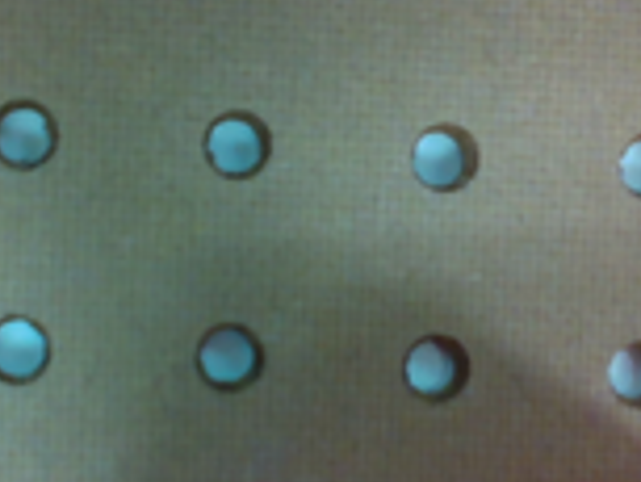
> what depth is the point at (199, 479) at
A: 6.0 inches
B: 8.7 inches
A: 6.0 inches
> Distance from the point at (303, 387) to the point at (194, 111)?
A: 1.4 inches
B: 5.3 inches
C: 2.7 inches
A: 1.4 inches
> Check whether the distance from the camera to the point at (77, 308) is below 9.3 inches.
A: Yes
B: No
A: Yes
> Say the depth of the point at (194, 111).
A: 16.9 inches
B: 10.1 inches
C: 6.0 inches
C: 6.0 inches
